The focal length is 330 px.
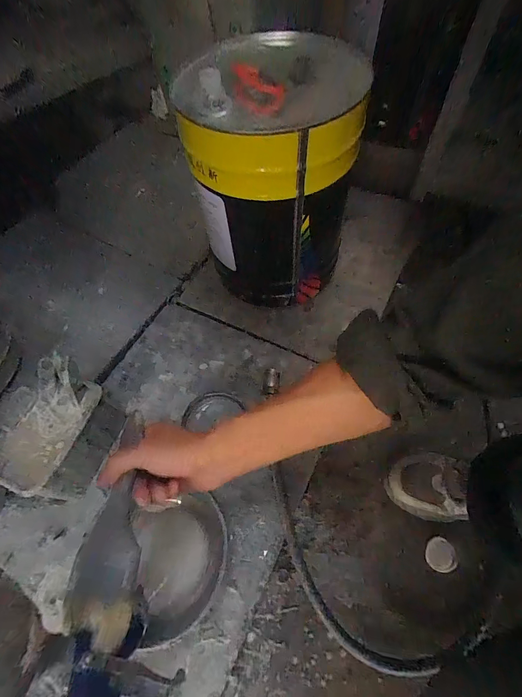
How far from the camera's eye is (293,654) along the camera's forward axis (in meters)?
0.447

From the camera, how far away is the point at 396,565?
48.9 centimetres

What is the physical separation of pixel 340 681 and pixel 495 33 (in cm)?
85.1

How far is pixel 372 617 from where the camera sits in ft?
1.513

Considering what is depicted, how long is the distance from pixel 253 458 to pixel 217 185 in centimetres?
35.8

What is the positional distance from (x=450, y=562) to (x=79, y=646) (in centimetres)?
47.7

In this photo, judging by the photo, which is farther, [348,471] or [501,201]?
[501,201]

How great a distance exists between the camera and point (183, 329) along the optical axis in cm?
64.6

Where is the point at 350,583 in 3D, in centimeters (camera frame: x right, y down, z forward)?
(13.1, 34.6, 48.4)

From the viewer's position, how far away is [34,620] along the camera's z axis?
0.743ft

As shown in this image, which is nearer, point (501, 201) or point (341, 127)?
point (341, 127)

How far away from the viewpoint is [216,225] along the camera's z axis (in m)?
0.535

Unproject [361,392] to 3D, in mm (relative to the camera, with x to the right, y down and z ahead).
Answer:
(93, 41, 306)

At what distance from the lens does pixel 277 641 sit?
454 mm

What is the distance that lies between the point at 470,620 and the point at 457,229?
26.80 inches

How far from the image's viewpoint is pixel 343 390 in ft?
1.012

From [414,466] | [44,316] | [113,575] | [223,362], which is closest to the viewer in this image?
[113,575]

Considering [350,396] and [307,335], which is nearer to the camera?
[350,396]

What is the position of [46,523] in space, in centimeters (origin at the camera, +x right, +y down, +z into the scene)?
(-31.2, 25.5, 48.0)

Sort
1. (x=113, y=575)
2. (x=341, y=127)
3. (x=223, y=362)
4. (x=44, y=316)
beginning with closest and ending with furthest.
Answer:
(x=113, y=575)
(x=341, y=127)
(x=223, y=362)
(x=44, y=316)

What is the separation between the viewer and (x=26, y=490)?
1.326 feet

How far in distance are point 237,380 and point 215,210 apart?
0.279 metres

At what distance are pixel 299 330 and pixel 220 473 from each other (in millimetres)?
364
